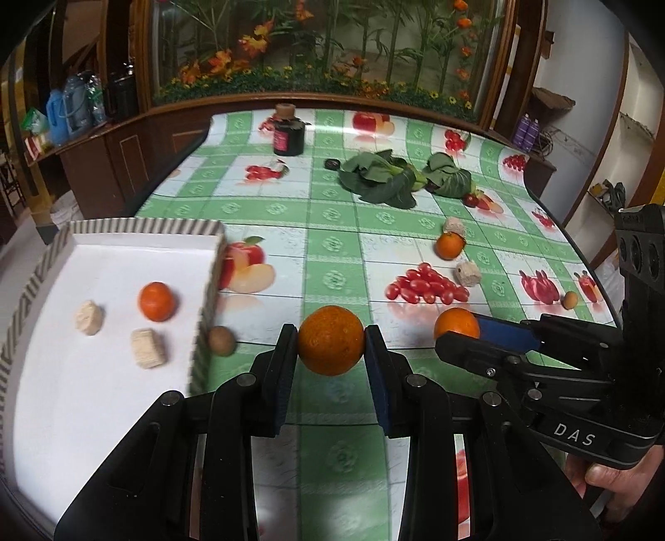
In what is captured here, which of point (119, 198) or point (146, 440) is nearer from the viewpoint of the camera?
point (146, 440)

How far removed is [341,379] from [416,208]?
26.7cm

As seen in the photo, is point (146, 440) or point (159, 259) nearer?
point (146, 440)

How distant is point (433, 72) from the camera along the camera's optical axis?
964 mm

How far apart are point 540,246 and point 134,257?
60.0 cm

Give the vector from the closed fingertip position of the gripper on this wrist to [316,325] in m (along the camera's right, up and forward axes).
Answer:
(-0.006, 0.011, -0.018)

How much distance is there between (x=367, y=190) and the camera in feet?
1.131

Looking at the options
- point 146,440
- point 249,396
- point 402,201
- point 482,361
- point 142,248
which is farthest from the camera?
point 402,201

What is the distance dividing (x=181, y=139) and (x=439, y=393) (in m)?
1.411

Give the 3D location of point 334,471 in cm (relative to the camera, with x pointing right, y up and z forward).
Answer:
(0.3, -12.9, 13.0)

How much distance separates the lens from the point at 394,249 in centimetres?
27.9

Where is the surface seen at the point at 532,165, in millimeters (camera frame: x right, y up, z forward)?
(1234, 647, 1089)

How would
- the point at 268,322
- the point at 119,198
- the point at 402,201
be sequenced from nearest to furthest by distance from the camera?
the point at 268,322, the point at 402,201, the point at 119,198

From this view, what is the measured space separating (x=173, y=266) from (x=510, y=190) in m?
0.673

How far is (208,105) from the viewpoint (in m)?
0.915

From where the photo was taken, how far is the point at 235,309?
0.682 feet

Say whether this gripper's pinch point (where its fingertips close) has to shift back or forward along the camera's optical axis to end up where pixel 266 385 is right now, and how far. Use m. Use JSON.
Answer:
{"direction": "back", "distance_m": 0.053}

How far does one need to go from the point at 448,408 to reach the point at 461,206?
0.394m

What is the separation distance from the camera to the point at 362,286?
240 mm

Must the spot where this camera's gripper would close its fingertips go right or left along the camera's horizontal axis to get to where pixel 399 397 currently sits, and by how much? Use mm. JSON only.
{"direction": "right", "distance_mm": 23}

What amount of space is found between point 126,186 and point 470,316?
5.087ft

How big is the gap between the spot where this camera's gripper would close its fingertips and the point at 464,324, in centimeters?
8.5

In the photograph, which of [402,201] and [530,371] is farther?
[402,201]

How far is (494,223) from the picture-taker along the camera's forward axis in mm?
359

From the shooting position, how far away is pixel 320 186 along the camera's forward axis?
1.168 feet

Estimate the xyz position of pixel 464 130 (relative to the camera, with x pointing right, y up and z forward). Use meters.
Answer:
(0.718, 0.757, 1.077)

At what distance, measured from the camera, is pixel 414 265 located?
0.266 metres
